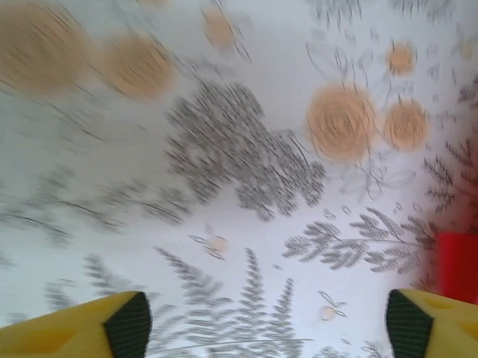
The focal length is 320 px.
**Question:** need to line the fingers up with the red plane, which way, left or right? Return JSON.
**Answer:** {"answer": "right"}

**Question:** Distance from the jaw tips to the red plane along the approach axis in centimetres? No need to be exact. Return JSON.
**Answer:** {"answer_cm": 7}

